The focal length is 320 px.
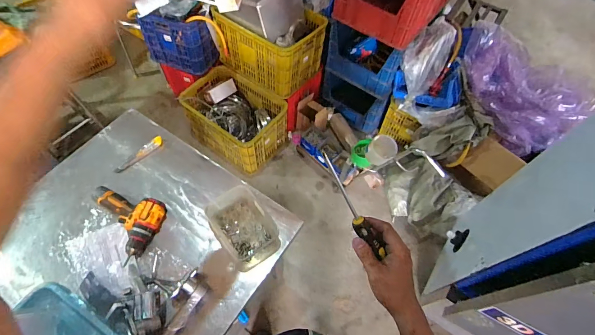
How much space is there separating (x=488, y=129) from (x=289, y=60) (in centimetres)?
103.8

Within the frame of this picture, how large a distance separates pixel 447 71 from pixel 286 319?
143.4 centimetres

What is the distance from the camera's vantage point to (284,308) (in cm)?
148.4

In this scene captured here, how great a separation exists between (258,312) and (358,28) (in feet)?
4.550

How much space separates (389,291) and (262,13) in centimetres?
135.8

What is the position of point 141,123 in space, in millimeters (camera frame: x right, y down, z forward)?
(-527, -148, 1081)

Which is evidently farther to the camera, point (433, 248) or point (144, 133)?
point (433, 248)

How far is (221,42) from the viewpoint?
172.6 cm

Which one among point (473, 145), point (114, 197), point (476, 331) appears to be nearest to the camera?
point (114, 197)

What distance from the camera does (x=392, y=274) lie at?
0.469 metres

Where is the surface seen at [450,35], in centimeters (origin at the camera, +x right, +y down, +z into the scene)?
(71.1, -61.2, 148.6)

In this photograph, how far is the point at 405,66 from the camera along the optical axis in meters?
1.583

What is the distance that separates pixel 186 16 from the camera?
1.558m

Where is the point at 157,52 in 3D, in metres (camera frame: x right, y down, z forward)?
(-0.755, -0.623, 1.731)

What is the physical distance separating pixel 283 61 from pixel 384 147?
0.641 meters

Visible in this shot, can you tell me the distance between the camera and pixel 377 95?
1.765 metres

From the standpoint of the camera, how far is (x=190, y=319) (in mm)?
815

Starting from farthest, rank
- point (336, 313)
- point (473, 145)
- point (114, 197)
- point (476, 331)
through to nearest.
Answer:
point (473, 145) > point (336, 313) > point (476, 331) > point (114, 197)

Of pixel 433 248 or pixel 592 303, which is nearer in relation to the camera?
pixel 592 303

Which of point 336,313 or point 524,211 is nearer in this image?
point 524,211

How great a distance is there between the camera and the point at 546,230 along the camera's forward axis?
1.215m

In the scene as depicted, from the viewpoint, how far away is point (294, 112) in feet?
6.245

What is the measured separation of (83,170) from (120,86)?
1356 millimetres
